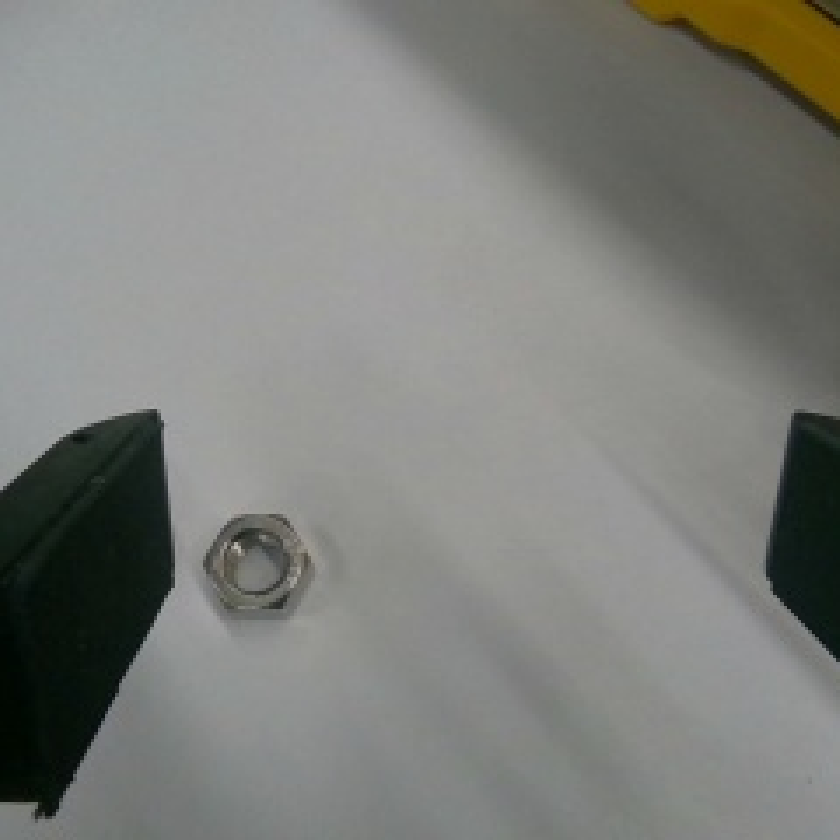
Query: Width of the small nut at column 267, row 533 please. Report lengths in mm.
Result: 23 mm
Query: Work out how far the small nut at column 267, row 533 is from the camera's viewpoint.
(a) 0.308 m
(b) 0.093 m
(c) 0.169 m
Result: c
